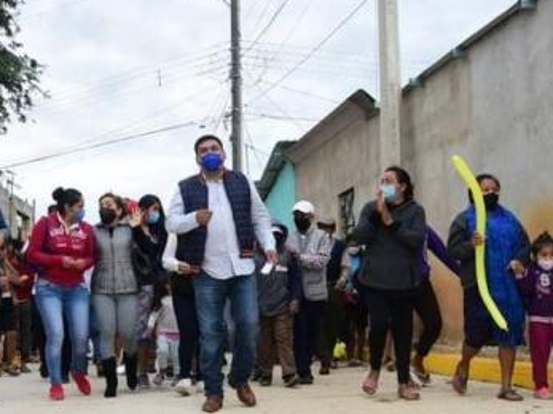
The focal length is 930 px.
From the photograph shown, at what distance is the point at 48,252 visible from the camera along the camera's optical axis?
24.3ft

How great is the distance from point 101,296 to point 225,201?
1776mm

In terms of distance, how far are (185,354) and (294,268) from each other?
1342 mm

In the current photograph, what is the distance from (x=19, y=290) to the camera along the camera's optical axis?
10.8 meters

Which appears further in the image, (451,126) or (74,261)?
(451,126)

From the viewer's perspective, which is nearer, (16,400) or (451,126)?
(16,400)

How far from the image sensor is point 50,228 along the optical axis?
7.44 meters

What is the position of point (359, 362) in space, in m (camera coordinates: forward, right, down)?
(11.58, 1.03, 1.94)

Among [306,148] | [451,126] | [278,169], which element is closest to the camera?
[451,126]

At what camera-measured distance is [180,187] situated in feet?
21.1

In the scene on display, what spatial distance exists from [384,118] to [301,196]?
7.85m

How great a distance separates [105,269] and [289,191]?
14.6 m

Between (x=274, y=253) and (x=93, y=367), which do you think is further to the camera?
(x=93, y=367)

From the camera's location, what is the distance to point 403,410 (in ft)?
19.7

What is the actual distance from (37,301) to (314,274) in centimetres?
272

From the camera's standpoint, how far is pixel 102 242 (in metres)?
7.76

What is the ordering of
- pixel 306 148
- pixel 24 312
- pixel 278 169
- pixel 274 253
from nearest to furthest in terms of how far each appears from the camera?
1. pixel 274 253
2. pixel 24 312
3. pixel 306 148
4. pixel 278 169

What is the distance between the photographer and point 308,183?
59.0ft

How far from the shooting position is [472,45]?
32.1 feet

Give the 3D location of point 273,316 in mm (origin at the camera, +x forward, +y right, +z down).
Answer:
(8300, -31, 982)

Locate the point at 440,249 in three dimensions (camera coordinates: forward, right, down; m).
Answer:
(7.60, 1.32, 0.35)

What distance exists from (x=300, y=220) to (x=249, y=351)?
297cm

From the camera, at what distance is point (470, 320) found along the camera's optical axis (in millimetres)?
6938
